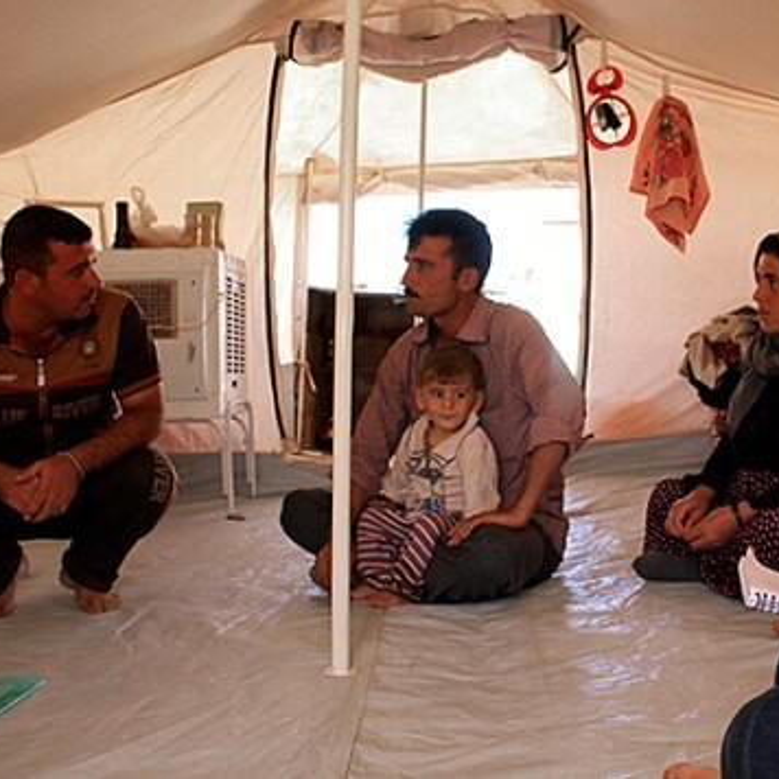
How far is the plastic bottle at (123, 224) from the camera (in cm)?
374.2
